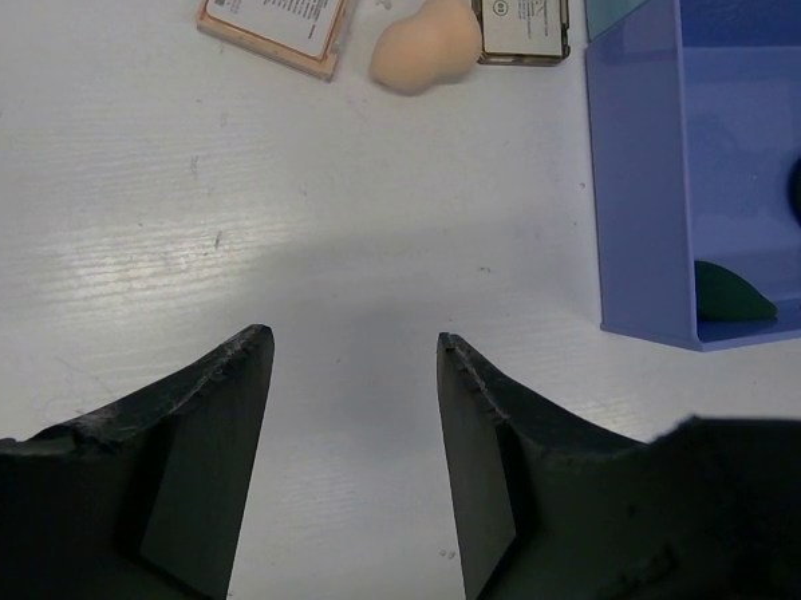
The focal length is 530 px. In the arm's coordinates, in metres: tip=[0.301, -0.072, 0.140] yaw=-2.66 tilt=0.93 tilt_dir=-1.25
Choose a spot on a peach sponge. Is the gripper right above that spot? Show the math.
Peach sponge: pixel (423, 44)
Spot straight below the gripper: (311, 321)
Gap right in the picture: about 0.048 m
Gap up in the picture: about 0.134 m
Picture right, in the arm's axes = (cos(yaw), sin(yaw)) = (cos(-2.66), sin(-2.66)) = (-0.886, -0.463)
Picture up, in the arm's axes = (-sin(yaw), cos(yaw)) = (0.463, -0.886)
Move = gap right * picture right + gap up * picture up = 0.048 * (-0.886, -0.463) + 0.134 * (0.463, -0.886) = (0.020, -0.141) m
Goal = tip + move = (0.301, -0.072) + (0.020, -0.141) = (0.321, -0.213) m
Distance to move = sqrt(0.020^2 + (-0.141)^2) = 0.142 m
Lined up (within 0.02 m)? 0.142 >= 0.02, so no
